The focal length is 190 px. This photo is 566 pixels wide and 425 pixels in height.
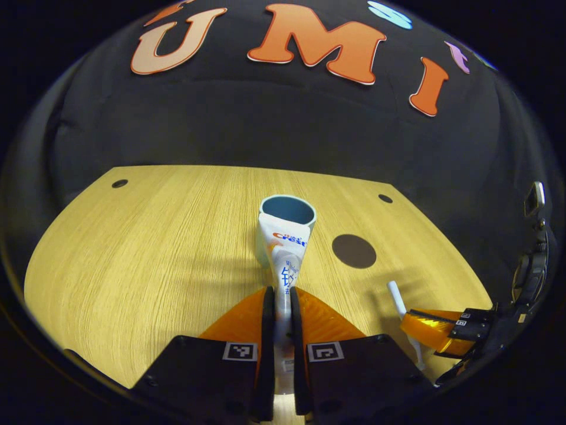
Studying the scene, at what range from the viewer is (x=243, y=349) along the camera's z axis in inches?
2.30

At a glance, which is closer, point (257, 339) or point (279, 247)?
point (257, 339)

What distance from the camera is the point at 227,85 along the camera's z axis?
29.8cm

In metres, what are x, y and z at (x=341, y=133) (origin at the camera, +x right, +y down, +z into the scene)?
(0.143, -0.219, 0.407)

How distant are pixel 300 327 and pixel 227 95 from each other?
439 mm

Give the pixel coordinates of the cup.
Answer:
(288, 209)

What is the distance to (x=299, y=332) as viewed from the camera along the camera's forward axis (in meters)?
0.079

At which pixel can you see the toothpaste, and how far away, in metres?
(287,254), 0.147 metres

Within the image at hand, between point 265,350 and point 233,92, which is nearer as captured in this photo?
point 265,350

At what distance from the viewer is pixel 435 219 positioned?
20.23 inches

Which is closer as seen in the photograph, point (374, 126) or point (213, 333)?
point (213, 333)

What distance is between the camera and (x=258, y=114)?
356 mm

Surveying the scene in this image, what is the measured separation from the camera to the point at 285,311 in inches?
4.02

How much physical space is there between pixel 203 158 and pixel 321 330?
45.3cm

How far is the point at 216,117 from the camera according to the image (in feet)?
1.131

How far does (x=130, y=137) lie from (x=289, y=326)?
0.546 m

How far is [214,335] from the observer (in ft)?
0.235

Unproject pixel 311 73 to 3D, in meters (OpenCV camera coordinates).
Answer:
(0.061, -0.341, 0.299)

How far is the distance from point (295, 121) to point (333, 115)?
0.093 meters
